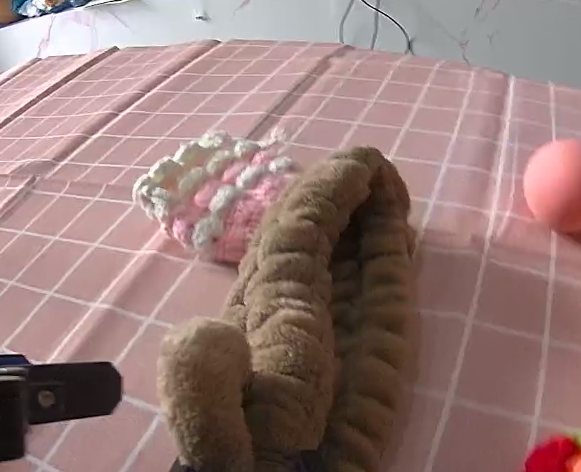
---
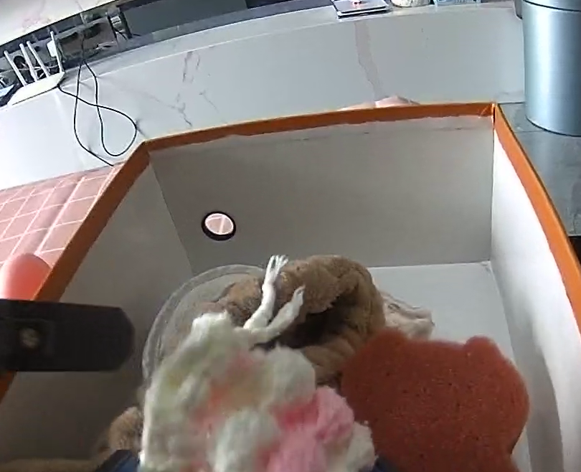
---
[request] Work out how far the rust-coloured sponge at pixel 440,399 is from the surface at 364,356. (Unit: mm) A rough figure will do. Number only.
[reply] 37
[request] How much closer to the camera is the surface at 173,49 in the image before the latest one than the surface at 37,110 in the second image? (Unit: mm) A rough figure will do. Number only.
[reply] 866
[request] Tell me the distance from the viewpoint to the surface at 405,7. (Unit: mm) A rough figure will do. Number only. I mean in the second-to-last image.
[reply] 1356
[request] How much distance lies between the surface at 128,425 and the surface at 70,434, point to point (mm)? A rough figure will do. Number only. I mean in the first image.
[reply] 29
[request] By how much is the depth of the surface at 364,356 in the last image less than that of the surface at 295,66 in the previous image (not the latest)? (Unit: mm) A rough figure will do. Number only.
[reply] 317
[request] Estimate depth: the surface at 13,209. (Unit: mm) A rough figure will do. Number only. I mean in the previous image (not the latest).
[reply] 391
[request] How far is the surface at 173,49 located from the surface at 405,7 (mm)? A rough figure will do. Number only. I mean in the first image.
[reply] 924
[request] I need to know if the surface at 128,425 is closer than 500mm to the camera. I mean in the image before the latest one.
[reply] yes
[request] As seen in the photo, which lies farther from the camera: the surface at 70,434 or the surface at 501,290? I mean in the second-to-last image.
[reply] surface at 501,290
